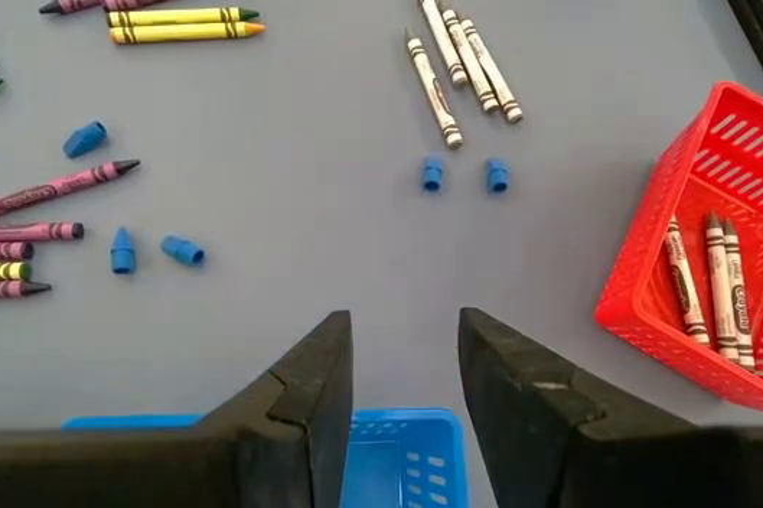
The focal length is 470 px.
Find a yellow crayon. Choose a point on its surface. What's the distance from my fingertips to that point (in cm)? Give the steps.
Where the fingertips would meet: at (407, 338), depth ≈ 10.9 cm
Yellow crayon: at (198, 31), depth ≈ 28.5 cm
Forward = object depth − fingertip depth = 28.5 − 10.9 = 17.6 cm
Right of the fingertips ≈ -11.1 cm
Down from the fingertips ≈ -15.8 cm
Straight-line distance = √(forward² + right² + down²) = √(17.6² + (-11.1)² + (-15.8)²) = 26.1 cm
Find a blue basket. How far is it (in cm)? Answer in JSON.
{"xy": [404, 484], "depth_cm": 22.0}
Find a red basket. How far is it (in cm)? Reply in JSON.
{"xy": [740, 166], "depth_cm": 27.6}
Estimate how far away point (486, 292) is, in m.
0.26
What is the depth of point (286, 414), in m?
0.06
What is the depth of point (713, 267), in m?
0.27
